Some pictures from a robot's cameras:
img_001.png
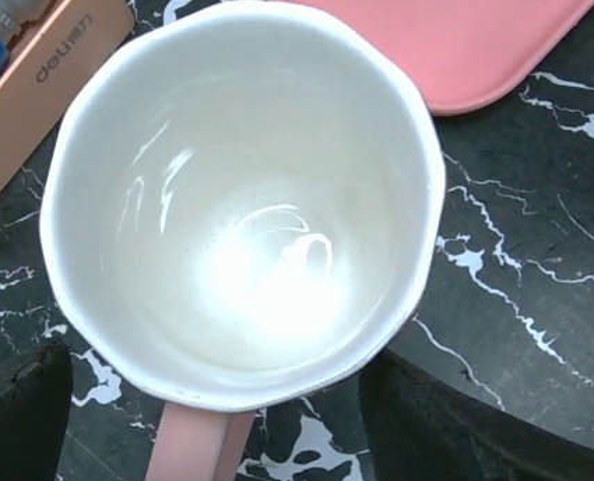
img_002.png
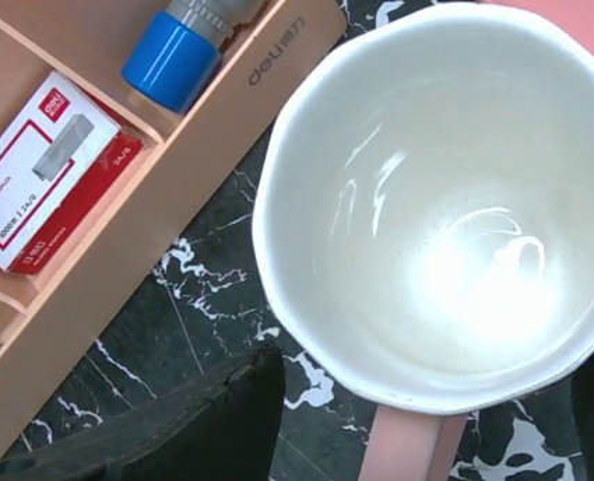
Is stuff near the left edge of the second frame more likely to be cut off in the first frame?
yes
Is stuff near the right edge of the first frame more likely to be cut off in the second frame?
yes
